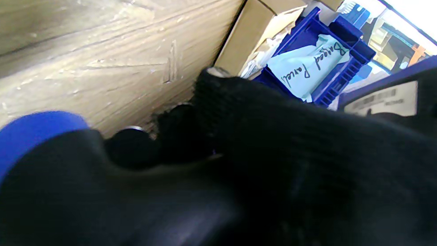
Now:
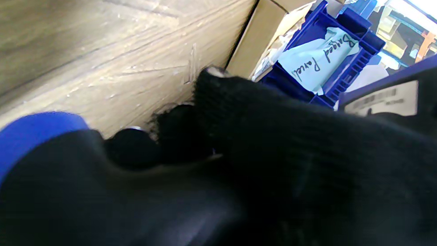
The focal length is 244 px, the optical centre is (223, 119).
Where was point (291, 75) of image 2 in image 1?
[280, 81]
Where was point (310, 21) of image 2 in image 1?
[301, 27]
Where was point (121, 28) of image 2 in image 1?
[83, 16]
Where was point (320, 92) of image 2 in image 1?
[309, 99]
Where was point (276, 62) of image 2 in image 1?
[266, 67]
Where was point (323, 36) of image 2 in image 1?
[314, 43]
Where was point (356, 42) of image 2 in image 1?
[346, 50]
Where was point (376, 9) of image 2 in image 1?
[369, 20]
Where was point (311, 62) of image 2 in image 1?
[301, 68]
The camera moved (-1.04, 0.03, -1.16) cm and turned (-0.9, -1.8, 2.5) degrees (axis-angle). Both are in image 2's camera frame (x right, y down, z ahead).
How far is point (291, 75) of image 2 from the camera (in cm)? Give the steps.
Match in image 1: (280, 81)
Lens distortion: small
Corrected for the turn = (280, 81) rotated by (0.9, 1.8, -2.5) degrees = (286, 74)
Shift in x = 286 - 291 = -5 px, too small to triangulate
Depth ≈ 40.5 cm
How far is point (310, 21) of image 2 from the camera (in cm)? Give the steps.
Match in image 1: (301, 27)
Lens distortion: small
Corrected for the turn = (301, 27) rotated by (0.9, 1.8, -2.5) degrees = (306, 18)
Shift in x = 306 - 310 = -4 px, too small to triangulate
Depth ≈ 41.9 cm
